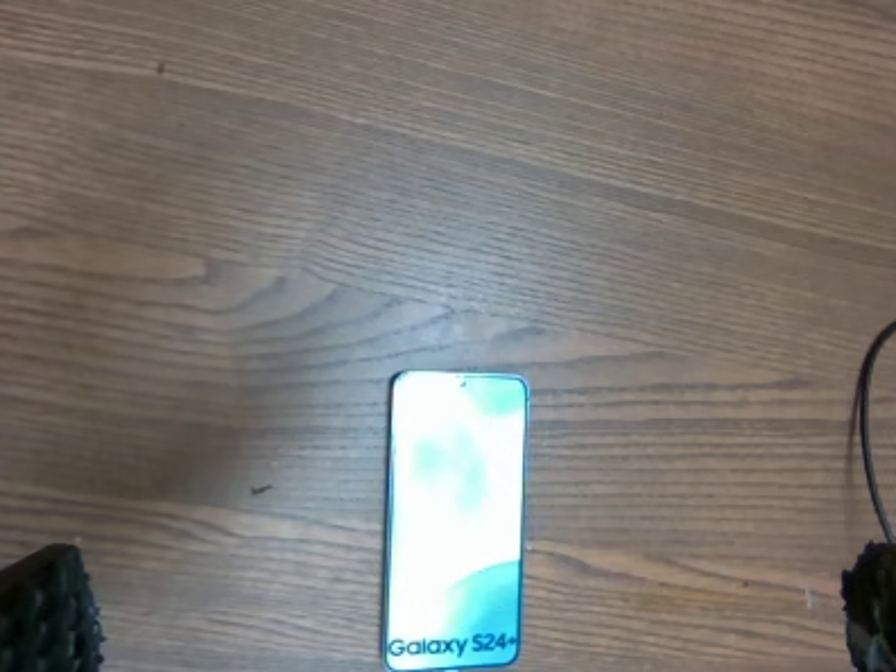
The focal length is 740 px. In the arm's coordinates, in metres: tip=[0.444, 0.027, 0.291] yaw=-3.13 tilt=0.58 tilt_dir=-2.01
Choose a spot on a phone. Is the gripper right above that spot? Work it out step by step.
Phone: pixel (458, 412)
Where the gripper would land: (285, 425)
Error right in the picture ≈ 0.089 m
Error up in the picture ≈ 0.006 m
Picture right, in the arm's axes = (cos(yaw), sin(yaw)) = (cos(-3.13), sin(-3.13)) = (-1.000, -0.012)
Picture up, in the arm's axes = (-sin(yaw), cos(yaw)) = (0.012, -1.000)
Move = error right × picture right + error up × picture up = 0.089 × (-1.000, -0.012) + 0.006 × (0.012, -1.000) = (-0.089, -0.007) m
Target = tip + move = (0.444, 0.027) + (-0.089, -0.007) = (0.355, 0.020) m
Length of the move = √((-0.089)² + (-0.007)²) = 0.089 m
Lined up (within 0.02 m)? 0.089 ≥ 0.02, so no
